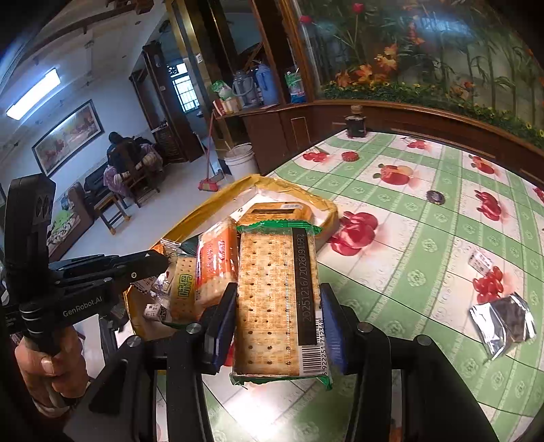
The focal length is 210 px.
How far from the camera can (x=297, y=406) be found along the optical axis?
5.41 inches

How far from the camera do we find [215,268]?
8.39 inches

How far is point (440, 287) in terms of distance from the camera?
176 mm

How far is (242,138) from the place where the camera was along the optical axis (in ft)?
6.637

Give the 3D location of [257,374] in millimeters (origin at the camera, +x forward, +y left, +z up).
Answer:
(82, 9, -66)

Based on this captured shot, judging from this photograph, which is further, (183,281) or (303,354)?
(183,281)

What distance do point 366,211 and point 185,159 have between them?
13.002 feet

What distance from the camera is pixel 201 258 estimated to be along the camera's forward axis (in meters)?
0.235

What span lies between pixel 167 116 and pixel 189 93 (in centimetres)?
222.8

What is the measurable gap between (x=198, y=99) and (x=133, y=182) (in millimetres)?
1641

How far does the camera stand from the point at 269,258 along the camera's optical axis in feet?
0.410

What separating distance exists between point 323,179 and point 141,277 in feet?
1.138

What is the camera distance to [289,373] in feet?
0.272

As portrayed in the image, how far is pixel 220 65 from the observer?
154.0cm

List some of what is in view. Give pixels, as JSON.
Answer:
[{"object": "silver foil pouch", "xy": [503, 321]}]

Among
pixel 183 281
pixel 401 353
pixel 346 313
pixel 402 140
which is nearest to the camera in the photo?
pixel 401 353

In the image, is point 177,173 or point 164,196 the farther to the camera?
point 177,173

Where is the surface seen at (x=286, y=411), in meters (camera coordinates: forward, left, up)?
(0.136, -0.008, -0.156)
